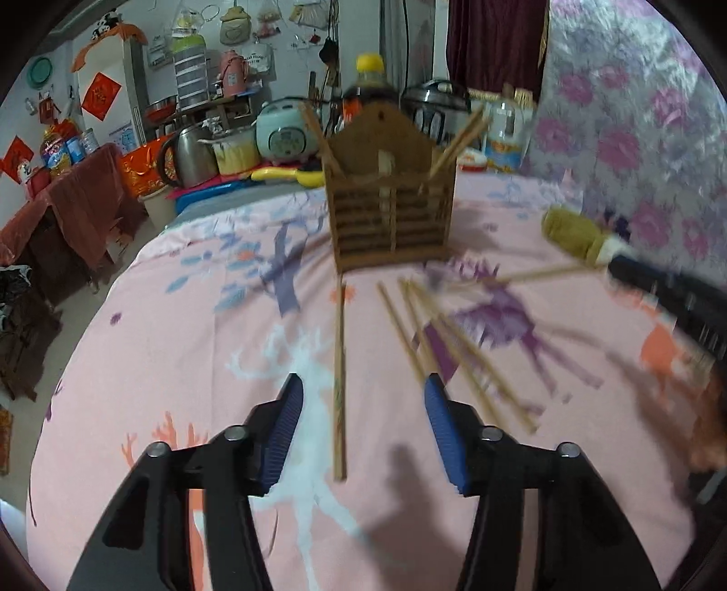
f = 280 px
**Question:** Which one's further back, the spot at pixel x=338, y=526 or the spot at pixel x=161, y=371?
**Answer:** The spot at pixel x=161, y=371

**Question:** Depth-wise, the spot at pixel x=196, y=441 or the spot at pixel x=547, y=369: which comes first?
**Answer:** The spot at pixel x=196, y=441

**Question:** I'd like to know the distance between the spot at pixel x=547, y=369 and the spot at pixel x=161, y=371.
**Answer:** 0.373 meters

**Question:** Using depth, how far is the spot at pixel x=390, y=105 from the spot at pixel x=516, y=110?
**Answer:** 0.590 meters

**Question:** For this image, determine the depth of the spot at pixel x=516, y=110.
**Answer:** 0.555 meters

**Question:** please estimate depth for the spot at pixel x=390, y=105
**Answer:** 0.265 meters

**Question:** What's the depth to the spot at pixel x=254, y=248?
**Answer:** 0.385 meters

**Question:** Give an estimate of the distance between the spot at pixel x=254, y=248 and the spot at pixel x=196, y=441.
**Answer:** 0.290 meters

